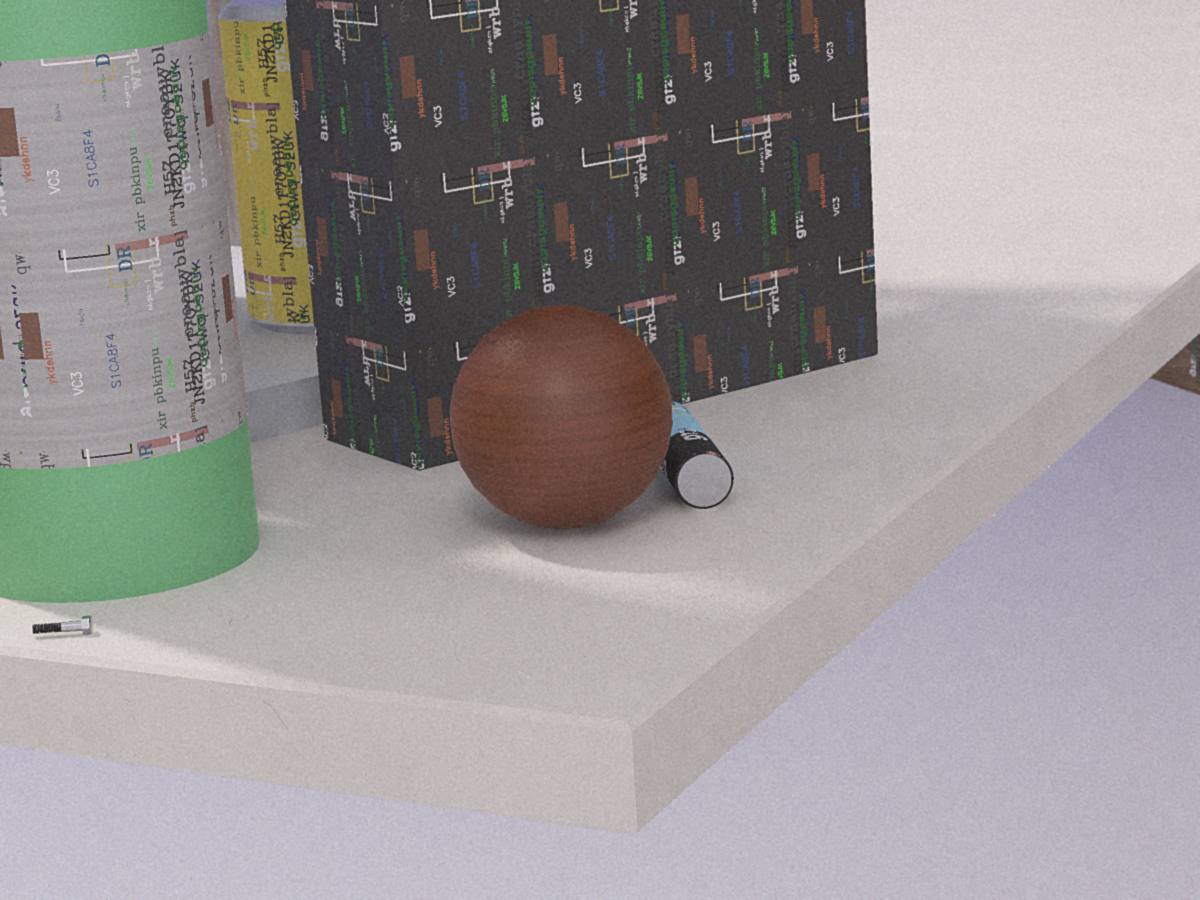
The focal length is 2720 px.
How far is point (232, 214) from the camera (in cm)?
119.5
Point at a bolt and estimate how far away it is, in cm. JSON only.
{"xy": [65, 626], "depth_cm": 74.8}
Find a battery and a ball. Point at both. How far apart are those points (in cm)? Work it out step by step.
Battery: pixel (695, 463), depth ≈ 82.4 cm
Ball: pixel (561, 417), depth ≈ 78.0 cm
Offset in the image plane ≈ 4.2 cm
Depth offset = 82.4 - 78.0 = 4.4 cm
Straight-line distance = √(offset in the image plane² + depth offset²) = √(4.2² + 4.4²) = 6.1 cm
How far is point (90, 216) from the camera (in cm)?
75.0
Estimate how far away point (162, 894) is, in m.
2.664
